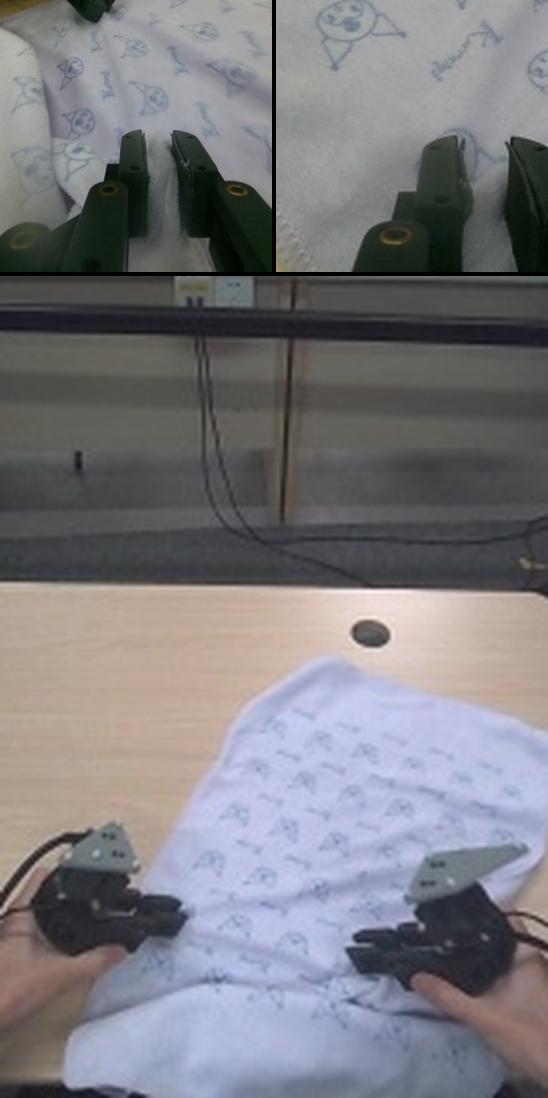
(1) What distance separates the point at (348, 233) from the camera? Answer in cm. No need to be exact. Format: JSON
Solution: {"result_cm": 10}
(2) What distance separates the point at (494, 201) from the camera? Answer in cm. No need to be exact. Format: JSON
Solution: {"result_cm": 11}
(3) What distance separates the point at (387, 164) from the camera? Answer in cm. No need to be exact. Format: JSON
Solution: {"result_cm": 12}
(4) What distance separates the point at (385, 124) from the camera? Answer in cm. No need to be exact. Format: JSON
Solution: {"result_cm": 13}
